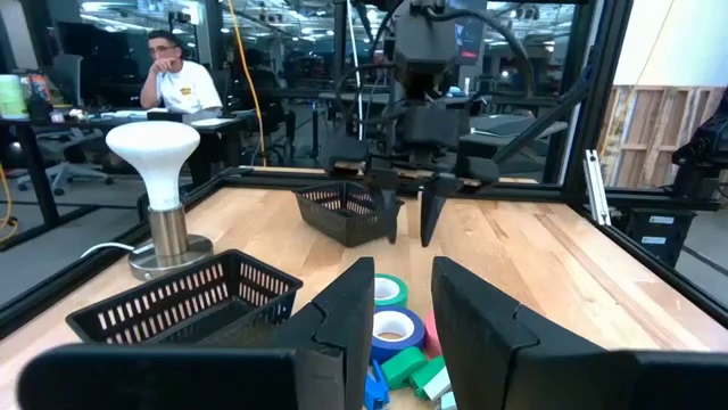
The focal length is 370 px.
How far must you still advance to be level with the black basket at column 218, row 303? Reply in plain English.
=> Projected onto the approach axis, the distance from the fingertips to the black basket at column 218, row 303 comes to 23.6 cm.
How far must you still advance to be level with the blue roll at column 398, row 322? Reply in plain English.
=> Projected onto the approach axis, the distance from the fingertips to the blue roll at column 398, row 322 comes to 19.7 cm.
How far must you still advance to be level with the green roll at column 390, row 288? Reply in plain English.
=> Projected onto the approach axis, the distance from the fingertips to the green roll at column 390, row 288 comes to 24.7 cm.
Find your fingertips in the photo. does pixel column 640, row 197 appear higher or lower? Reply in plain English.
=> Pixel column 640, row 197 is higher in the photo.
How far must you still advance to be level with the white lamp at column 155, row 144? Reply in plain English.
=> Projected onto the approach axis, the distance from the fingertips to the white lamp at column 155, row 144 comes to 30.0 cm.
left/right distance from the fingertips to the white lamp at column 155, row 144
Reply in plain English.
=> Relative to the jaws, the side-to-side position of the white lamp at column 155, row 144 is 24.2 cm left.
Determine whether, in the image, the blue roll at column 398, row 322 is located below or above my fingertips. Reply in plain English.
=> In the image, the blue roll at column 398, row 322 is below the fingertips.
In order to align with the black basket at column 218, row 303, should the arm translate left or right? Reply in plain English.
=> Relative to my fingers, the black basket at column 218, row 303 is on my left.
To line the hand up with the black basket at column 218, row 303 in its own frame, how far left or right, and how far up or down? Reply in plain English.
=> The sideways and vertical offset from the gripper's axis to the black basket at column 218, row 303 is 16.9 cm left and 17.2 cm down.
